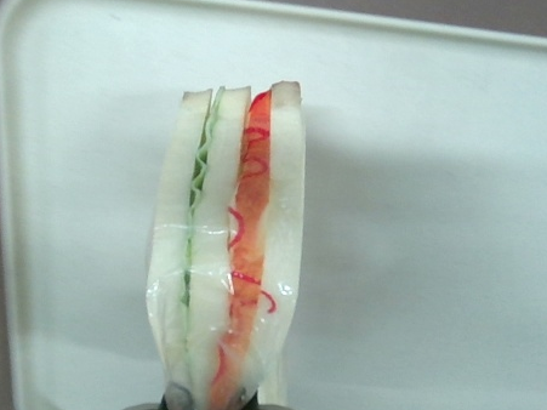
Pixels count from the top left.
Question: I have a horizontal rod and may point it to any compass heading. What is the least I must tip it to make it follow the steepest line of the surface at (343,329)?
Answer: Approx. 0 degrees

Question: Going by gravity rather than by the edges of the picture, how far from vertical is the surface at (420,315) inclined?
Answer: Approx. 89 degrees

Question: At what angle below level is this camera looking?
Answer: Approx. 74 degrees

